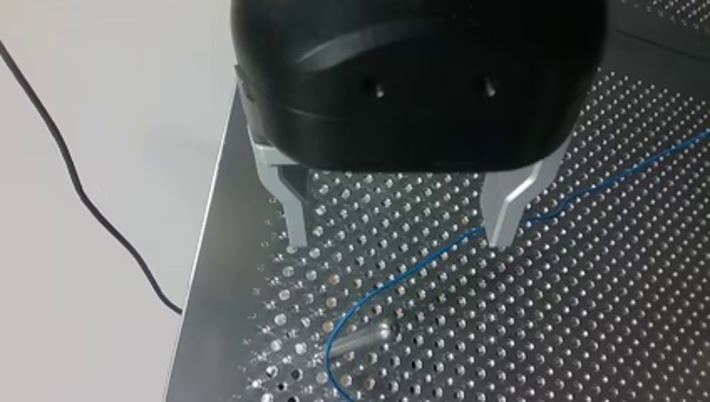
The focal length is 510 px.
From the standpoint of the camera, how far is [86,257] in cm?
85.1

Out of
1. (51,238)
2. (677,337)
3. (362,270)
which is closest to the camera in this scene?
(362,270)

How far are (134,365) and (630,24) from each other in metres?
0.885

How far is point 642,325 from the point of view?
0.512 m

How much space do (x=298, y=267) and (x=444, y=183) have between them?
0.551 feet

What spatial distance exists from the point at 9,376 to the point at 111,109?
0.459 m

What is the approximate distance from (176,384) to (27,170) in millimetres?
688

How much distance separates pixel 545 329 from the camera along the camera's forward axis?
0.483 m

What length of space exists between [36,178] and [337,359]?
0.725 m

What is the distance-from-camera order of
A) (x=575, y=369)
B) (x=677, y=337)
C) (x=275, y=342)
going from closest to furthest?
1. (x=275, y=342)
2. (x=575, y=369)
3. (x=677, y=337)

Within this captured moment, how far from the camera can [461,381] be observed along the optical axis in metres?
0.438

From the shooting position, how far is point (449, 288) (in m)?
0.464

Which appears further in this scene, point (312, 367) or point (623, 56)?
point (623, 56)

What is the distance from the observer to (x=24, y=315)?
800 mm

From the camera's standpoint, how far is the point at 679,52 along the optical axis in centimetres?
66.7

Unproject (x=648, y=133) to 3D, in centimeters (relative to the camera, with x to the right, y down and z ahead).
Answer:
(34.0, -9.9, 60.2)

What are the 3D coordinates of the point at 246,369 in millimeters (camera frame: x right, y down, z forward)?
(-87, 117, 391)

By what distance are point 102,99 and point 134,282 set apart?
0.328 meters

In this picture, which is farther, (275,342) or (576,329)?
(576,329)

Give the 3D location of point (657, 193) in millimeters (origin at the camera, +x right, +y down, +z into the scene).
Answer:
(334, -26, 575)

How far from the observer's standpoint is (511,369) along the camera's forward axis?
18.05 inches

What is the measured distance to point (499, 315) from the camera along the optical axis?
18.44 inches
